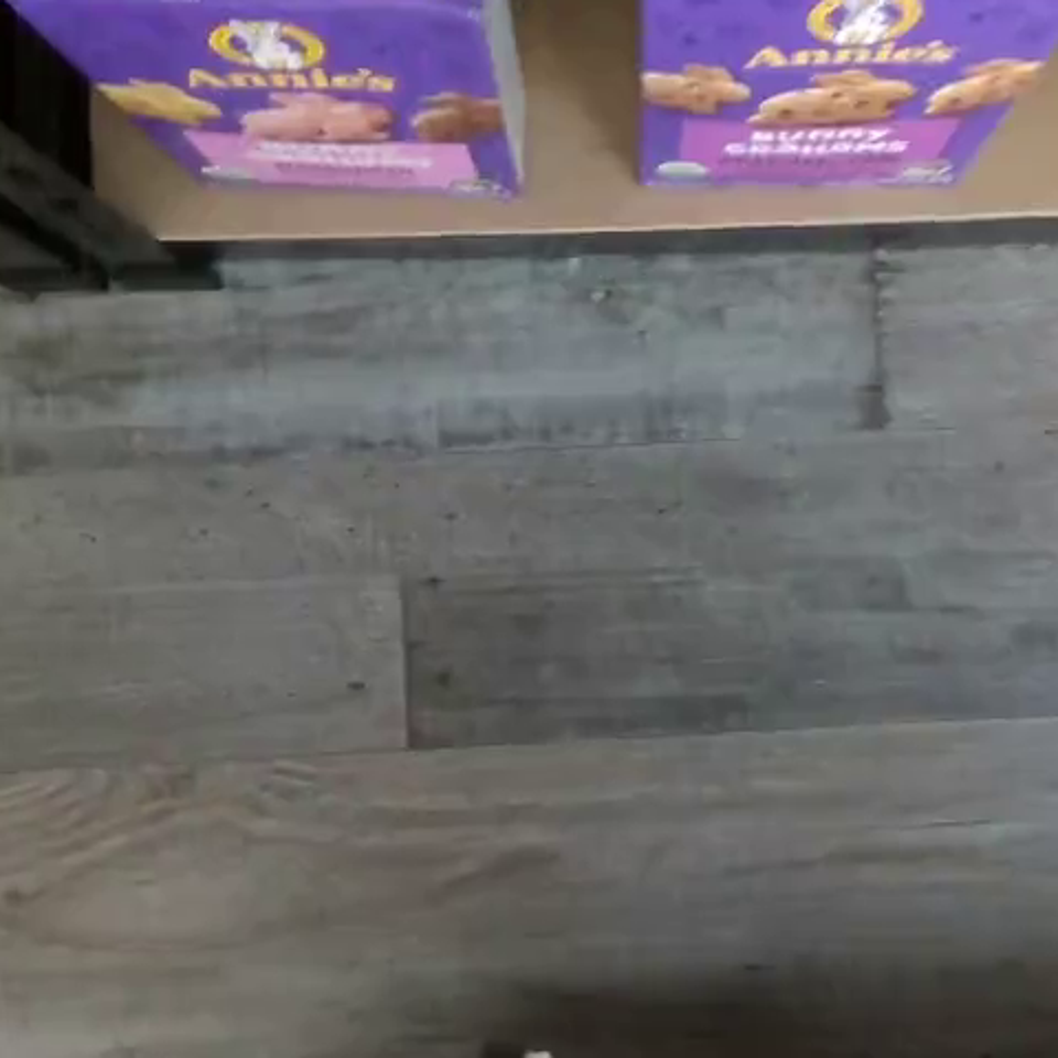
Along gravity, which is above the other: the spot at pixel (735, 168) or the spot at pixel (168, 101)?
The spot at pixel (168, 101) is higher.
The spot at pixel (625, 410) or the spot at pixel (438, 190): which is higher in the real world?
The spot at pixel (438, 190) is higher.
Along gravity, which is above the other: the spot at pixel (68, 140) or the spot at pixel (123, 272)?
The spot at pixel (68, 140) is higher.
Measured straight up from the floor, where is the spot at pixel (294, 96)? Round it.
Its height is 20 centimetres.
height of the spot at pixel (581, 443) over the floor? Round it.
It's 0 centimetres up.
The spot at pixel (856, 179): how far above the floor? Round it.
It's 9 centimetres up.
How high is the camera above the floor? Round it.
The camera is at 64 centimetres.
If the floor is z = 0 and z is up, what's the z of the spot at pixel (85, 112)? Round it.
It's 8 centimetres up.
